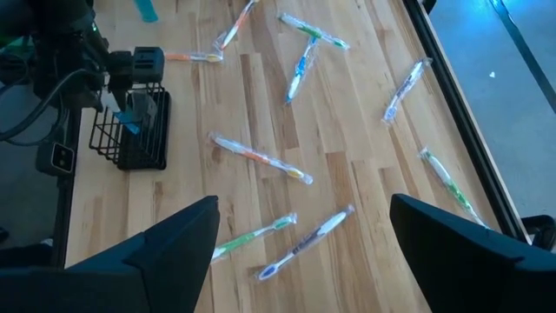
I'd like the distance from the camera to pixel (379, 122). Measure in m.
0.552 meters
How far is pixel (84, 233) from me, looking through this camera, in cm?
45.9 centimeters
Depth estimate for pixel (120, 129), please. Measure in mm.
524 millimeters
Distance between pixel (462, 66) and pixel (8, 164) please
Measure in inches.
100.4 inches
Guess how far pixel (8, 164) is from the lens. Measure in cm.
136.0 centimeters
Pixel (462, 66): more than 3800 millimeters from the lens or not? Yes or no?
No
